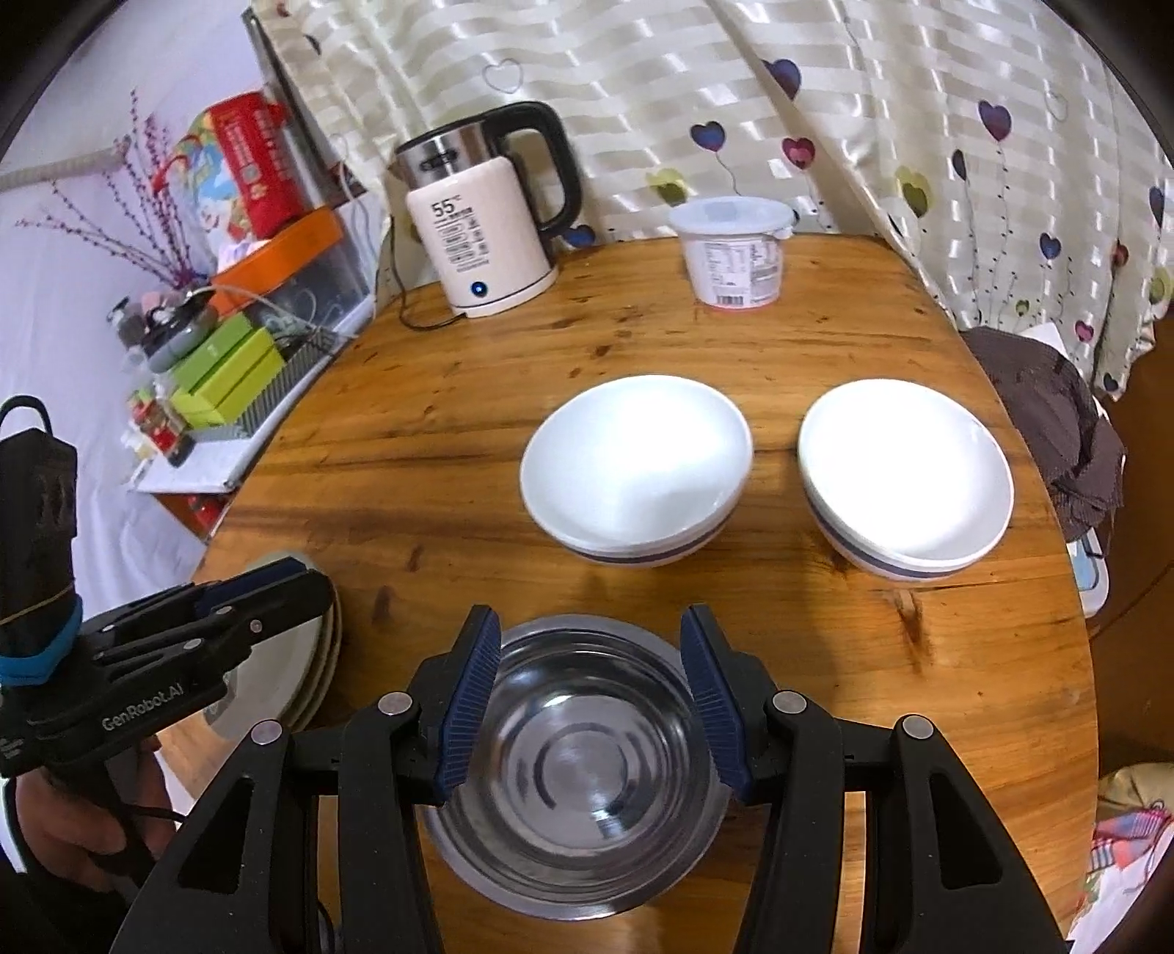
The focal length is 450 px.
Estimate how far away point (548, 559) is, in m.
0.259
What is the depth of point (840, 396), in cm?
19.7
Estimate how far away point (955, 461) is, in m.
0.172
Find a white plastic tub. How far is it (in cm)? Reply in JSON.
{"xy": [731, 236], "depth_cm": 31.0}
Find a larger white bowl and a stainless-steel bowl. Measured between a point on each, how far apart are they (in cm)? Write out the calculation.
Larger white bowl: pixel (637, 472), depth ≈ 23.6 cm
Stainless-steel bowl: pixel (593, 796), depth ≈ 16.8 cm
Gap across the image ≈ 14.8 cm
Depth gap = 23.6 − 16.8 = 6.8 cm
Straight-line distance = √(gap across the image² + depth gap²) = √(14.8² + 6.8²) = 16.3 cm
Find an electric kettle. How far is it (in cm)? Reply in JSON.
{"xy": [470, 203], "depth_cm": 39.3}
